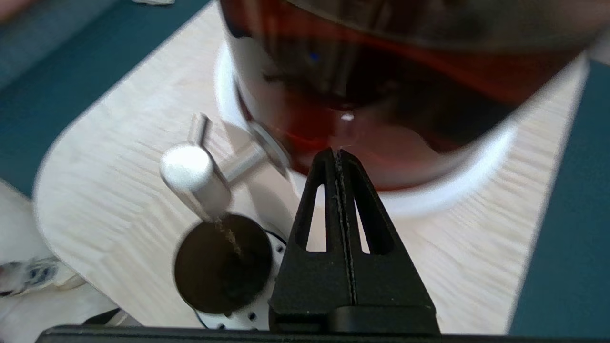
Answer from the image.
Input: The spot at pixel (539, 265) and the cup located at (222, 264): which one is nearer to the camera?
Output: The cup located at (222, 264).
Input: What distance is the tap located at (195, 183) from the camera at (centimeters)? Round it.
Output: 14 cm.
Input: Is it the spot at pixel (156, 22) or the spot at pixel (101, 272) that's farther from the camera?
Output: The spot at pixel (156, 22).
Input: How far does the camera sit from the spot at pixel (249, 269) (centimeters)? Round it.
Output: 23 cm.
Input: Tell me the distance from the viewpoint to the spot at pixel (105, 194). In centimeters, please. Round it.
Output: 41 cm.
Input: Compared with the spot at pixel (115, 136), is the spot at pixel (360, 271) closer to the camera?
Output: Yes.
